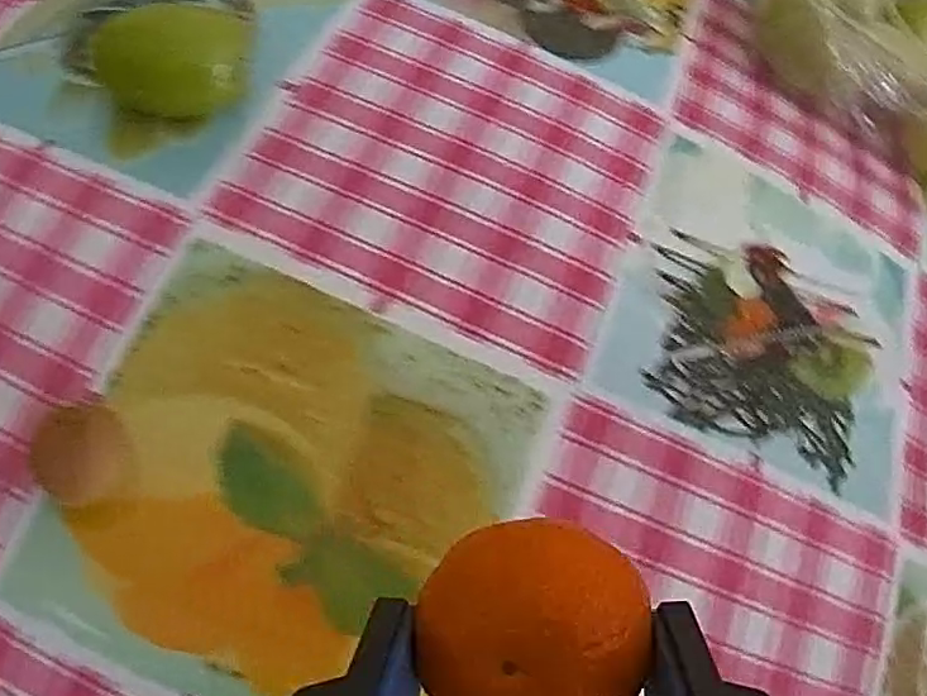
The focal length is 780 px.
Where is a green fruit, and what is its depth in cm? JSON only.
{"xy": [162, 58], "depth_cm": 19.8}
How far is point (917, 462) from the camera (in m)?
0.26
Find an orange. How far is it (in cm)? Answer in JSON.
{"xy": [534, 618], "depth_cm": 10.0}
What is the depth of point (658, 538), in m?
0.22
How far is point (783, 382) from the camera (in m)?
0.25
